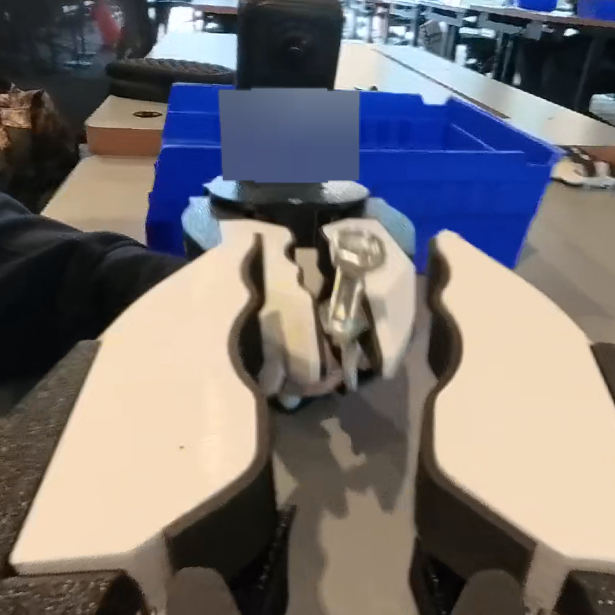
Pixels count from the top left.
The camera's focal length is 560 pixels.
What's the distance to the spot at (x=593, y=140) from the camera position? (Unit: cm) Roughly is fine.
Roughly 75 centimetres.
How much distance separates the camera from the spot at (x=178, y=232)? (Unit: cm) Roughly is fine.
About 38 centimetres.
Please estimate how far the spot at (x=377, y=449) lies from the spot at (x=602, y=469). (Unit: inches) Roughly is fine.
My estimate is 8 inches.
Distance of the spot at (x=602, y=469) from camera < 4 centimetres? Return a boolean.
False
